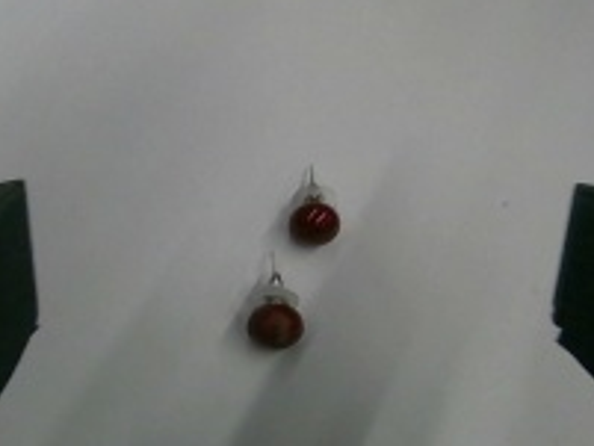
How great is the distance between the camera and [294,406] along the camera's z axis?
5.46 inches

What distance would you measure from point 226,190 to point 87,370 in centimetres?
5.2

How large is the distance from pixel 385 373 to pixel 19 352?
8.3cm

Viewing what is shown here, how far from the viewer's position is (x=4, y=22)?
0.160m

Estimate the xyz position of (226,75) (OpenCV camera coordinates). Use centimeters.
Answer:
(-1.9, -4.0, 16.8)

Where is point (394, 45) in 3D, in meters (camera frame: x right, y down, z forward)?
(0.028, -0.051, 0.184)

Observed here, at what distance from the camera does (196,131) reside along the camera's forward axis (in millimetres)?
160

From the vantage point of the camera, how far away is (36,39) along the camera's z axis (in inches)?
6.32

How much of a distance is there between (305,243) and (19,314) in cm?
7.7

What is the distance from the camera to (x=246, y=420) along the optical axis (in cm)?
13.6

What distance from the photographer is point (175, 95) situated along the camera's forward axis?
16.3cm

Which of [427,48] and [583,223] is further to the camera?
[427,48]

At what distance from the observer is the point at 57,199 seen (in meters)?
0.145

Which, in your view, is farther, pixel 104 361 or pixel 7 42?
pixel 7 42

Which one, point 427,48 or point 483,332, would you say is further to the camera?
point 427,48

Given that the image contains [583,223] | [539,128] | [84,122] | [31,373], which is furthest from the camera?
[539,128]

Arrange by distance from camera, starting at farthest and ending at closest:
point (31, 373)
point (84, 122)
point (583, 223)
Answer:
1. point (84, 122)
2. point (31, 373)
3. point (583, 223)

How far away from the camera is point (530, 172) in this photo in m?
0.176

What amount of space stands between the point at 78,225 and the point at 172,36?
0.060 m

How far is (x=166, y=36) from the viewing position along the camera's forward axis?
0.169 m

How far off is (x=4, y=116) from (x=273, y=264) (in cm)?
7.5

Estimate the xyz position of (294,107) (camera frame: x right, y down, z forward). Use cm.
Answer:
(-0.1, -3.1, 16.9)

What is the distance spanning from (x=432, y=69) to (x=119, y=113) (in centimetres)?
8.9
